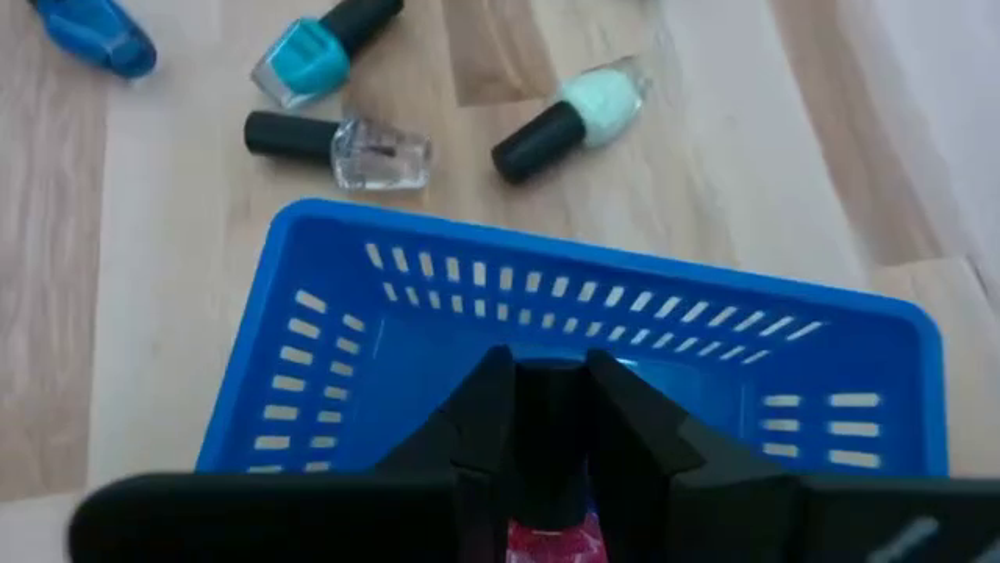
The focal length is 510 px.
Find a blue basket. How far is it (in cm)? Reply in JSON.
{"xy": [800, 362], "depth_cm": 13.9}
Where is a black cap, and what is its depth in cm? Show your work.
Pixel: (542, 141)
Opposite edges: (501, 172), (578, 116)
Size in the image = √((578 - 501)² + (172 - 116)²) = 95 px
True size ≈ 3.2 cm
Distance from the camera = focal length · true size / size in the image = 510 · 3.2 / 95 = 17.2 cm
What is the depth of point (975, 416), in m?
0.16
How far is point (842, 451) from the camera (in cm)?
12.5
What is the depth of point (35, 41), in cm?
19.1
